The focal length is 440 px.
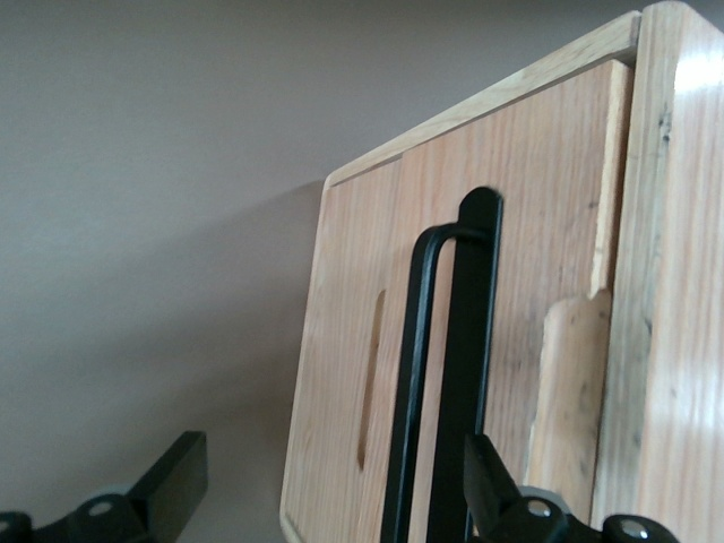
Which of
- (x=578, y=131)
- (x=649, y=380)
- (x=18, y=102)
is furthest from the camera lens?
(x=18, y=102)

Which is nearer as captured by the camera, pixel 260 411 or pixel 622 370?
pixel 622 370

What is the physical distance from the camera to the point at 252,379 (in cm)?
38.7

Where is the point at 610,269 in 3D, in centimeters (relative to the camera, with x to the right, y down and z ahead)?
(7.8, -0.2, 13.9)

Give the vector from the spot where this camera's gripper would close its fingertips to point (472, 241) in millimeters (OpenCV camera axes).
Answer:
(57, -68, 22)

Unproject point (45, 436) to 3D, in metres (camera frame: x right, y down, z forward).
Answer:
(-0.231, 0.115, 0.316)

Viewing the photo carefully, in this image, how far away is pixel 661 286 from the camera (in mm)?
128

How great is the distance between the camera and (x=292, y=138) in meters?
0.398

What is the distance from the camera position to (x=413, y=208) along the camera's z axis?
0.819ft

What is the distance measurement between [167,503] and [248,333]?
271mm

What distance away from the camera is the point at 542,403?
151mm

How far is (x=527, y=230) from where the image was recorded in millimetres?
167

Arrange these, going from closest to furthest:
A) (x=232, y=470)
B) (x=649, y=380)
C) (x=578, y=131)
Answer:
(x=649, y=380) → (x=578, y=131) → (x=232, y=470)

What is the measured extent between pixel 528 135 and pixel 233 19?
1.034 feet

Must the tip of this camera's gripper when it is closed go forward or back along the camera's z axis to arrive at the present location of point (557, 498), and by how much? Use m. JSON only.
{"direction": "back", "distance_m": 0.041}

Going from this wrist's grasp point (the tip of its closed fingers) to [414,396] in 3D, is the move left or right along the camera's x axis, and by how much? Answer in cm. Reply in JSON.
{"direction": "right", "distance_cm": 3.2}

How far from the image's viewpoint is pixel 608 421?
133 mm

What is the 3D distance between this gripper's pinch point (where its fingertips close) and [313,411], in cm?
20.5

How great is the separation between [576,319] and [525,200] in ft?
0.167

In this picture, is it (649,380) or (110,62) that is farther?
(110,62)

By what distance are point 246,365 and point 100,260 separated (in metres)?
0.142

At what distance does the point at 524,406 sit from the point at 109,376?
31.1 centimetres

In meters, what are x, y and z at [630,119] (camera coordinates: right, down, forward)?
(0.085, -0.051, 0.140)

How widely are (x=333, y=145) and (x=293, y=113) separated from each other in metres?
0.046

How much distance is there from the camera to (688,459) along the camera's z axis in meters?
0.139

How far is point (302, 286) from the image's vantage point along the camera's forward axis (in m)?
0.406
